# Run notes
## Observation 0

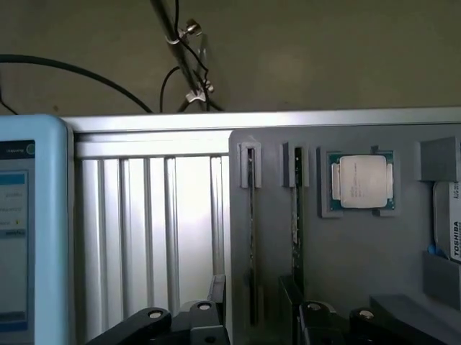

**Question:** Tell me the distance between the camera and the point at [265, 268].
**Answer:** Somewhere near 23.3 centimeters.

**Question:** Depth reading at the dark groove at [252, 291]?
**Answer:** The camera is 21.5 centimeters from the dark groove at [252, 291].

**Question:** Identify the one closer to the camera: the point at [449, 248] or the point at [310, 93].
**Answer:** That would be the point at [449, 248].

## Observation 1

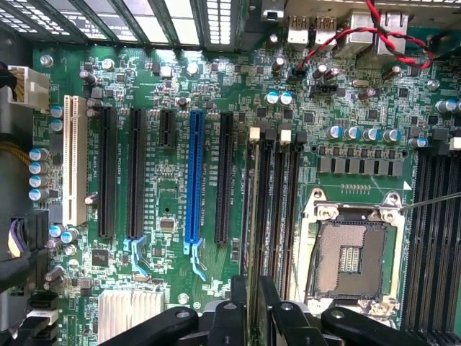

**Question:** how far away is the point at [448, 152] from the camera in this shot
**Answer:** Its depth is about 18.8 centimeters.

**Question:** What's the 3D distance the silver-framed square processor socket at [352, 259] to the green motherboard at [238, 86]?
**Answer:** 15.2 centimeters or so.

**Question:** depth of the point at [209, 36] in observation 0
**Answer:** 111.6 centimeters or so.

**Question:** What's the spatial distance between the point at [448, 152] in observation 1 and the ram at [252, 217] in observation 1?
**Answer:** ~13.9 centimeters

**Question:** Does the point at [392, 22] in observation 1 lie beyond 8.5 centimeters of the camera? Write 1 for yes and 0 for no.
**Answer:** 1

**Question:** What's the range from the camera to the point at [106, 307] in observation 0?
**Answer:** The camera is 24.5 centimeters from the point at [106, 307] in observation 0.

